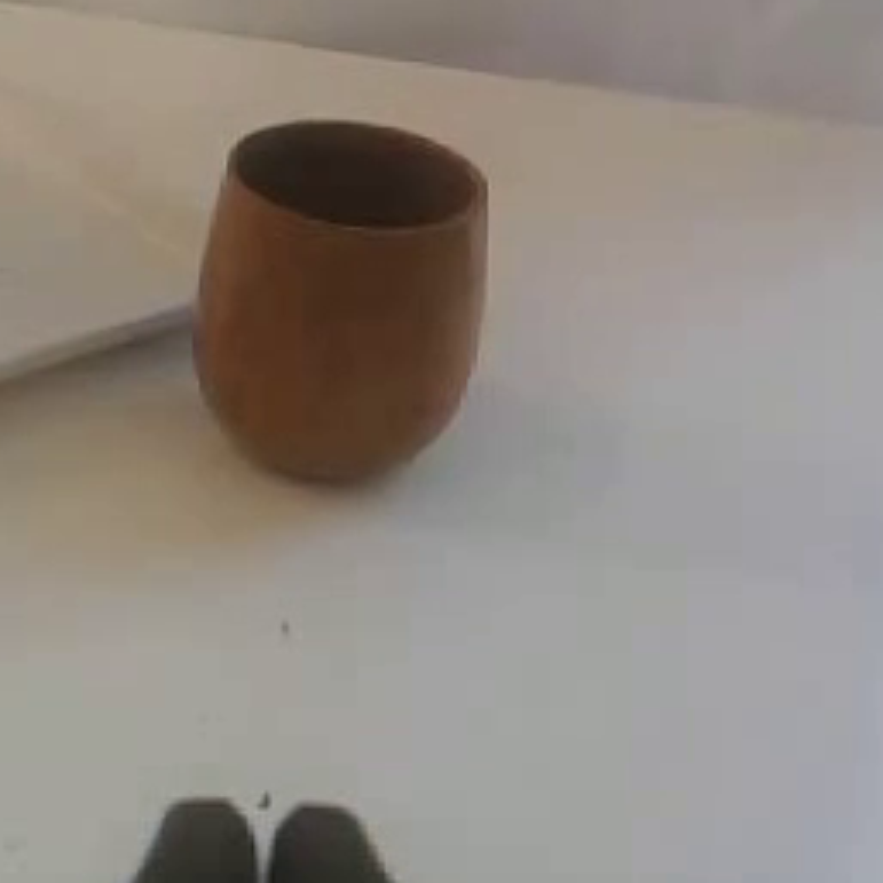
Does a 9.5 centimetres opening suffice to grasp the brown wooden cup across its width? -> yep
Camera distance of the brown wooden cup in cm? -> 39.7 centimetres
